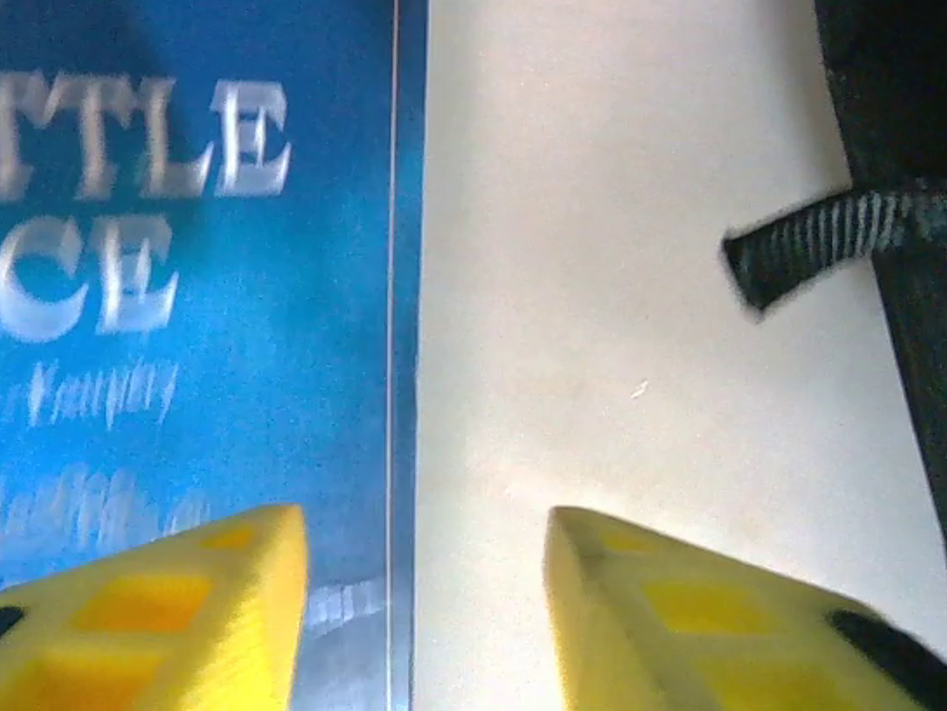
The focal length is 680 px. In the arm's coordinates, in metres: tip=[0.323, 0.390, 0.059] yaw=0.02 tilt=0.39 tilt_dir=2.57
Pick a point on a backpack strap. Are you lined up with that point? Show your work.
Backpack strap: pixel (840, 233)
Spot straight below the gripper: (496, 419)
Error right in the image ~ 0.044 m
Error up in the image ~ 0.045 m
Image right, in the arm's axes = (cos(yaw), sin(yaw)) = (cos(0.02), sin(0.02)) = (1.000, 0.020)
Image up, in the arm's axes = (-sin(yaw), cos(yaw)) = (-0.020, 1.000)
Move = error right * image right + error up * image up = 0.044 * (1.000, 0.020) + 0.045 * (-0.020, 1.000) = (0.043, 0.046) m
New position = tip + move = (0.323, 0.390) + (0.043, 0.046) = (0.366, 0.436) m
Distance to move = sqrt(0.043**2 + 0.046**2) = 0.063 m
Lined up (within 0.02 m)? 0.063 >= 0.02, so no
